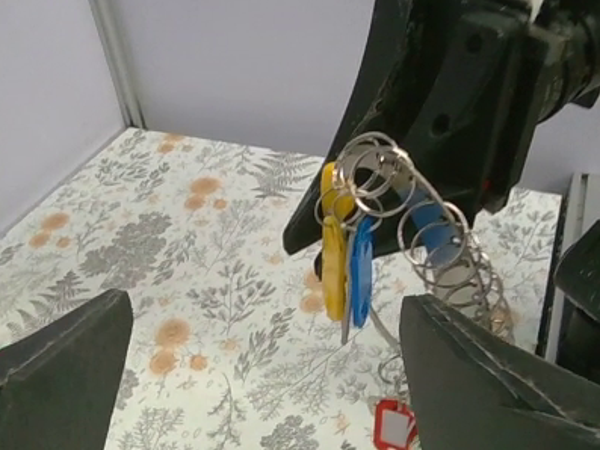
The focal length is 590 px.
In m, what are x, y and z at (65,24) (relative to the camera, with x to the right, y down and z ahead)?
(-0.358, -0.306, 0.882)

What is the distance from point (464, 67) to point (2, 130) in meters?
0.763

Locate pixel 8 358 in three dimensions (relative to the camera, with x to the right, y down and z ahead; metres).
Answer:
(-0.048, 0.022, 0.094)

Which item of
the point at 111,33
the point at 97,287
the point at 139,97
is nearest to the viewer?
the point at 97,287

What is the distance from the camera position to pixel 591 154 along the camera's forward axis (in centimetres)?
80.0

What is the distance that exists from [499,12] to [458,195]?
7.6 cm

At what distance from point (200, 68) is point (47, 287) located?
1.411ft

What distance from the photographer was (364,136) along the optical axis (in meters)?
0.206

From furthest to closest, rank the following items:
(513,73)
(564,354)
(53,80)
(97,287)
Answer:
(53,80), (97,287), (564,354), (513,73)

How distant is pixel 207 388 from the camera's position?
589 millimetres

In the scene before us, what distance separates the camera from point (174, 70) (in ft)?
3.190

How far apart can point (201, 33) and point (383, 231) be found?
0.771 m

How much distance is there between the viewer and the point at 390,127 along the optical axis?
0.263 m

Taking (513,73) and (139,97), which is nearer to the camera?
(513,73)

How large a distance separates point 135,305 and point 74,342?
1.991 ft

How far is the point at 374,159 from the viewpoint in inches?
8.06

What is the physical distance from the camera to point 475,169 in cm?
25.1

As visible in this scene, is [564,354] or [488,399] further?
[564,354]

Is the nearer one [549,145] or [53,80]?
[549,145]

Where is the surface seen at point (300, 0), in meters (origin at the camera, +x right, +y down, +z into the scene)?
(0.000, -0.310, 0.813)

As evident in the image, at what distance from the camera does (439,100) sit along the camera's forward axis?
0.233 m

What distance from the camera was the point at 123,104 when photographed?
3.393ft

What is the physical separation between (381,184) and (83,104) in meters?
0.852
